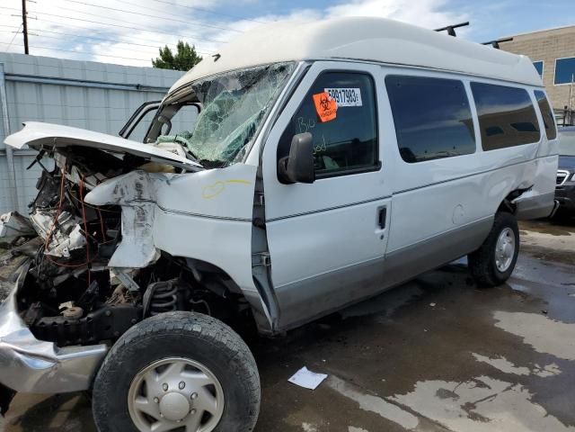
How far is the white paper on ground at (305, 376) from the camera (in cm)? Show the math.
Edges: (287, 380), (327, 375)
True size ≈ 29.4 cm
Size in the image = √((327 - 287)² + (380 - 375)²) = 40 px
Focal length ≈ 460 px
Distance = focal length × true size / size in the image = 460 × 29.4 / 40 = 338.1 cm
